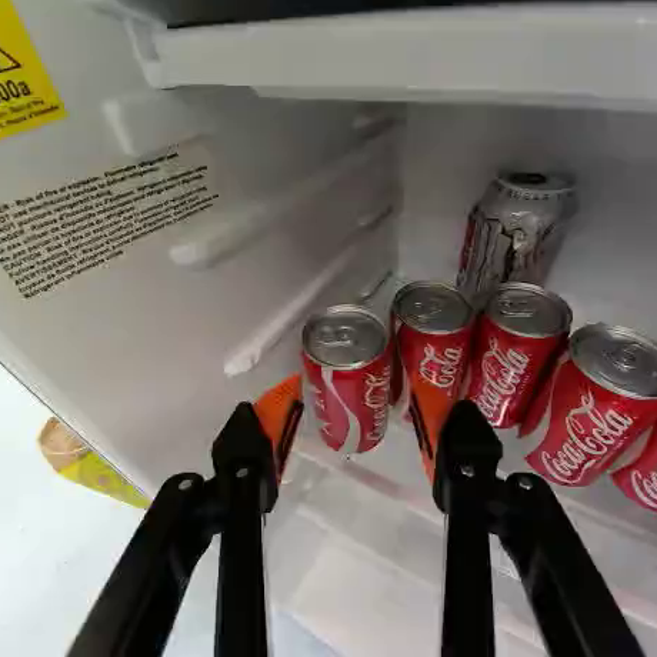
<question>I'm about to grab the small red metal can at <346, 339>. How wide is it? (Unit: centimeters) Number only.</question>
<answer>5.0</answer>
